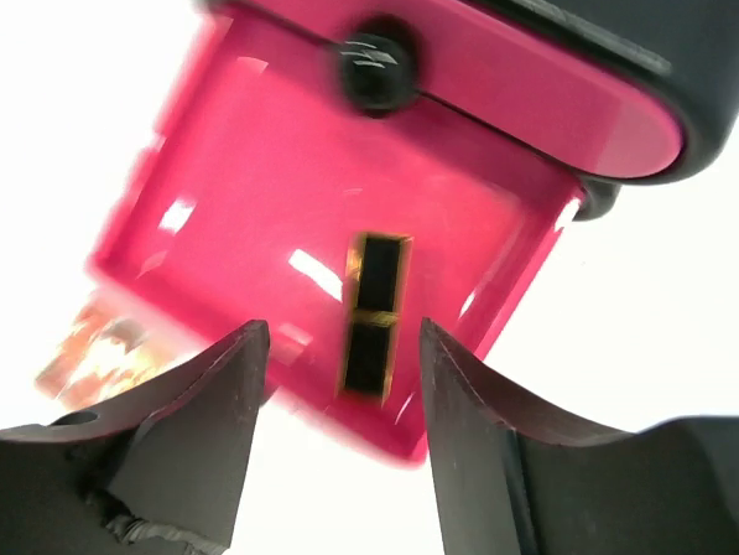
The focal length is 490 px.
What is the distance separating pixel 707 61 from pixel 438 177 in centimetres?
11.6

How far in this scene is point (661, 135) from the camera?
0.133m

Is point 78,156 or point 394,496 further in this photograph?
point 78,156

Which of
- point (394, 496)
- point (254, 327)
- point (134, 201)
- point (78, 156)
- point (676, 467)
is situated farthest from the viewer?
point (78, 156)

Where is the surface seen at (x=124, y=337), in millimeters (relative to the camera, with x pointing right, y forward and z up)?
(-148, 290, -36)

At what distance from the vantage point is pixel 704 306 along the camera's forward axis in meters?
0.293

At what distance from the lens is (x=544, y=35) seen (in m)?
0.123

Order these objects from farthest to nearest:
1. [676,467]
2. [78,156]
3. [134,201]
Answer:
1. [78,156]
2. [134,201]
3. [676,467]

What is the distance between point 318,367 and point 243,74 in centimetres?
14.0

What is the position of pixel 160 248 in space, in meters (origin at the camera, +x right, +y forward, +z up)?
(-0.101, 0.232, 0.014)

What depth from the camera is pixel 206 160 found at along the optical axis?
0.754ft

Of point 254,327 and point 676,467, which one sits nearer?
point 676,467

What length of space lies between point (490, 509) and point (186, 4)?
351mm

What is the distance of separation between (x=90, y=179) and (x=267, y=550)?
0.828 feet

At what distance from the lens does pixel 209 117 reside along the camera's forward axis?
0.223 meters

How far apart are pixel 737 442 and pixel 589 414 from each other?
0.284 metres

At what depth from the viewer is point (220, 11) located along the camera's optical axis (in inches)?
7.89

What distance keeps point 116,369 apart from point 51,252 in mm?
86

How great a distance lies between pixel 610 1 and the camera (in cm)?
11.8

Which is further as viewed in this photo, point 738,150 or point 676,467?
point 738,150

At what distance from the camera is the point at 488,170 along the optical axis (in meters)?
0.219

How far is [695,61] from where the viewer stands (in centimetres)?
11.9

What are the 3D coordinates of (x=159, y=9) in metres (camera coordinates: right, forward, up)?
(-0.139, 0.314, 0.176)
